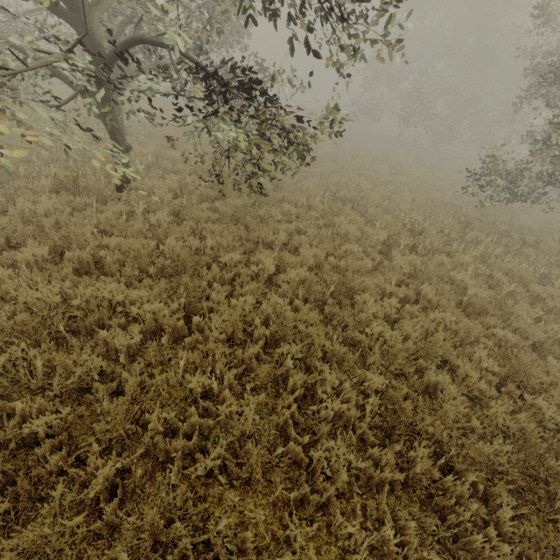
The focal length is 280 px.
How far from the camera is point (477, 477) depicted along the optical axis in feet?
11.2

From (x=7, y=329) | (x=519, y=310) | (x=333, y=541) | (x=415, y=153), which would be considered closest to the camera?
(x=333, y=541)

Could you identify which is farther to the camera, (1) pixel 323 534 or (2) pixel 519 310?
(2) pixel 519 310

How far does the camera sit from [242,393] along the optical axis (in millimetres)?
3975

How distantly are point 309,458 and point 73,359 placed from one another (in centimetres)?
316

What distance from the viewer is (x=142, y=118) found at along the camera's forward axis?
595 inches

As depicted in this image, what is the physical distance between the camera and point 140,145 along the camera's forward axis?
1081 cm

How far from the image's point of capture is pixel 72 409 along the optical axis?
338cm

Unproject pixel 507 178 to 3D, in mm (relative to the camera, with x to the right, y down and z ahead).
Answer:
(9107, -4038, 11188)

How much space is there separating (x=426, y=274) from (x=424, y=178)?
12547mm

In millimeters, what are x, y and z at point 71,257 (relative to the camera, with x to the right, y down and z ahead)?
(-3858, -412, 5176)

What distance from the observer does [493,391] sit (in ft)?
15.4

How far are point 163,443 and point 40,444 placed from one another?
1363mm

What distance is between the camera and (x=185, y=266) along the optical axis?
18.2 ft

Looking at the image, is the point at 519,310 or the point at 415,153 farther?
the point at 415,153

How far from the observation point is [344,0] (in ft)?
10.3

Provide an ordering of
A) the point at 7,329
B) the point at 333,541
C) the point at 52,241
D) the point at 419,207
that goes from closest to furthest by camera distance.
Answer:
the point at 333,541
the point at 7,329
the point at 52,241
the point at 419,207

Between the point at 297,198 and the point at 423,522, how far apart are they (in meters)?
9.11

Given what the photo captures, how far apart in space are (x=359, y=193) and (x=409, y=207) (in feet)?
7.64

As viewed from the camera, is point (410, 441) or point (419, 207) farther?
point (419, 207)

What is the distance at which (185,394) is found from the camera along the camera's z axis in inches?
150

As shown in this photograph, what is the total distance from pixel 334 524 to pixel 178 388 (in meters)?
2.43

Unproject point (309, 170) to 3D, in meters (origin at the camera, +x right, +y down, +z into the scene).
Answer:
(1.44, -5.38, 13.71)
